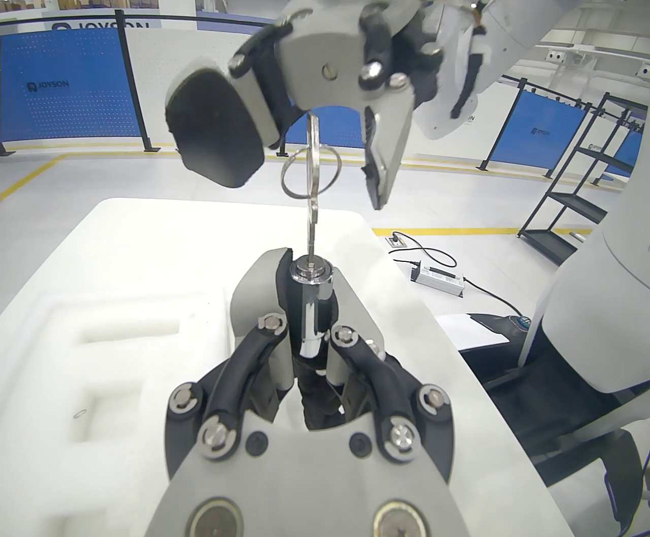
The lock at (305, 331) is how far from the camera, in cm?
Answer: around 10.6 centimetres
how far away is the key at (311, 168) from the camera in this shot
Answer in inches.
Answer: around 3.8 inches
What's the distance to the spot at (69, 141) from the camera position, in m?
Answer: around 2.363 metres
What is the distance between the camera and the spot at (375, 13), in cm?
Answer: around 9.8 centimetres
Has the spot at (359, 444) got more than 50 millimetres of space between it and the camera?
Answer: yep
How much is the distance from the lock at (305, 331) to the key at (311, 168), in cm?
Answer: around 6.8 centimetres
